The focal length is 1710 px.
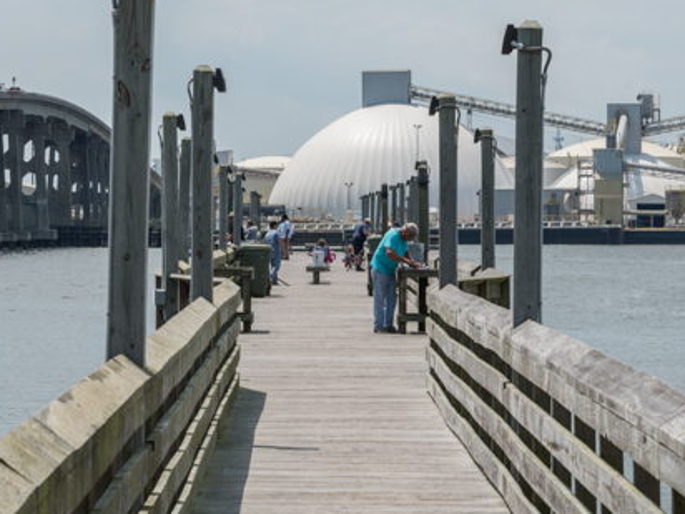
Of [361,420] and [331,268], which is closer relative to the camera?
[361,420]

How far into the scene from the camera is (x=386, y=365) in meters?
21.9

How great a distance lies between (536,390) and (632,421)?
3132 mm

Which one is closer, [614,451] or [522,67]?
[614,451]

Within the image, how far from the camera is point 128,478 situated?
7.95 metres

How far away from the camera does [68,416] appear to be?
6764mm

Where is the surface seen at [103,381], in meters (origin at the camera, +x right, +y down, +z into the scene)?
(-1.13, 0.59, 8.08)

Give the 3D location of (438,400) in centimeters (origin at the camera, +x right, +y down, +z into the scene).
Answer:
(95, 143, 1711)

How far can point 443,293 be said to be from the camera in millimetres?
16980

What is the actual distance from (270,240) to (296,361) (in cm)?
2474

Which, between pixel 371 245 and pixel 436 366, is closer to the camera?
pixel 436 366

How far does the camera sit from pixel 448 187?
889 inches

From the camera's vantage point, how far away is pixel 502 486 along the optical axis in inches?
456

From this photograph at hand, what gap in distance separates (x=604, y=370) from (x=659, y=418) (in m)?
1.42

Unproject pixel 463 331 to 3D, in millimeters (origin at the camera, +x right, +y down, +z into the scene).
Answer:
(990, 615, 14099)

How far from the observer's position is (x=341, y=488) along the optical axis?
12205mm

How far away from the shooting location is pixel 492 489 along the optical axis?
1203 cm

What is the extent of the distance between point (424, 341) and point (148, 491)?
54.1 feet

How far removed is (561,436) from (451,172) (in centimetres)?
1418

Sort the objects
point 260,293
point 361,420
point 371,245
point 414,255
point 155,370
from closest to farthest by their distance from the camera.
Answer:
point 155,370 < point 361,420 < point 414,255 < point 260,293 < point 371,245

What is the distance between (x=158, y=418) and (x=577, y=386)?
2.81 meters

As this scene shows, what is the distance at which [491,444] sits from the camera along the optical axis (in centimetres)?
1256

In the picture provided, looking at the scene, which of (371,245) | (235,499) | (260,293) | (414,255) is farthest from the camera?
(371,245)
